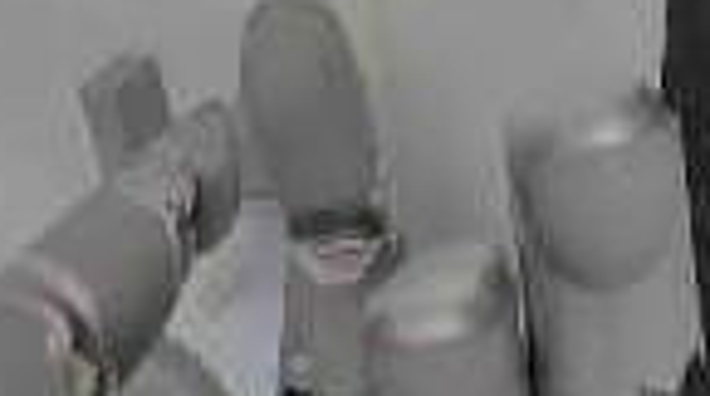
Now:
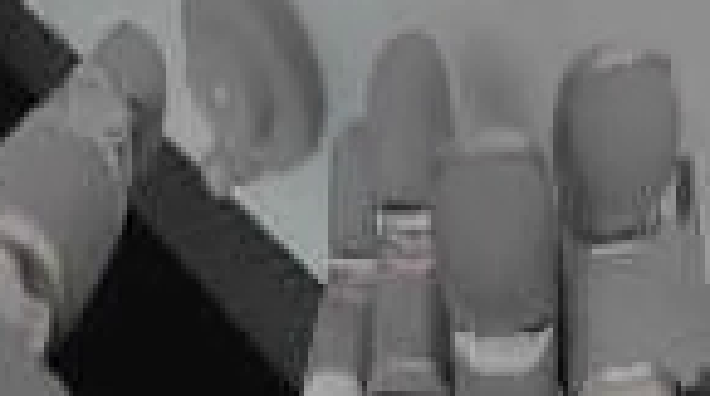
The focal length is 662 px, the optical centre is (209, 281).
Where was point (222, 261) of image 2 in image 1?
out of view
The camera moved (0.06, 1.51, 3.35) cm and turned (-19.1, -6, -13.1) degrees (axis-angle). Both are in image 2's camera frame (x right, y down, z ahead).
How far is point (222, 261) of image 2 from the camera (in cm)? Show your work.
In image 1: out of view, so can't triangulate
Estimated depth ≈ 38.7 cm
